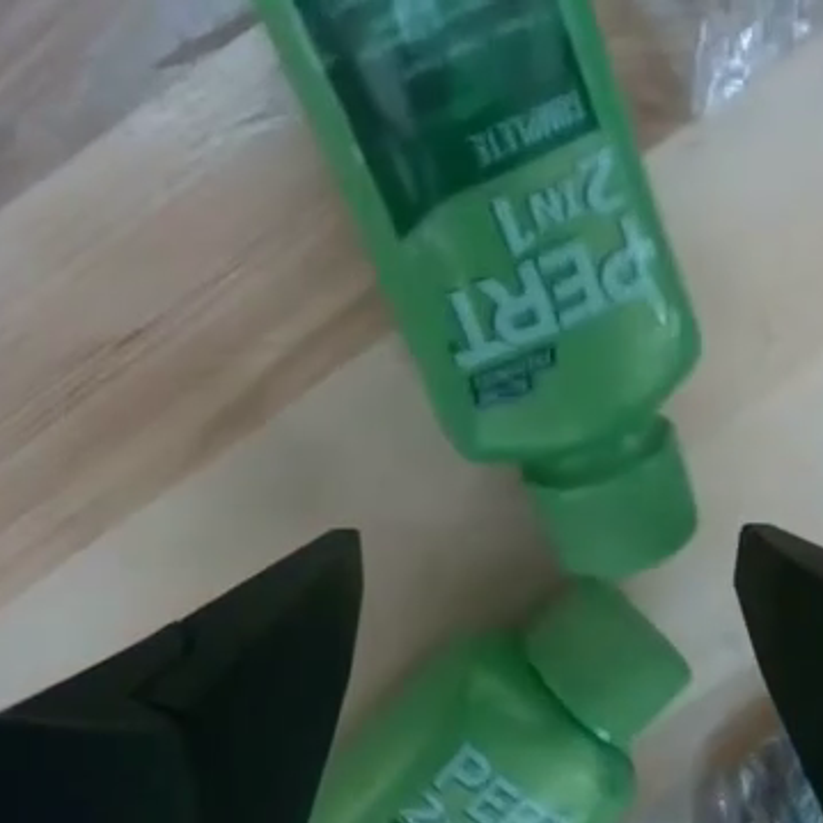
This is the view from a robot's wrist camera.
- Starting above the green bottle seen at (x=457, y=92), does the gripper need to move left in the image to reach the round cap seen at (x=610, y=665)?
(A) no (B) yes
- A
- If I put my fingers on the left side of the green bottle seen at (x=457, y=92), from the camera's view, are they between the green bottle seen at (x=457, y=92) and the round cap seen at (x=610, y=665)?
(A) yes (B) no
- B
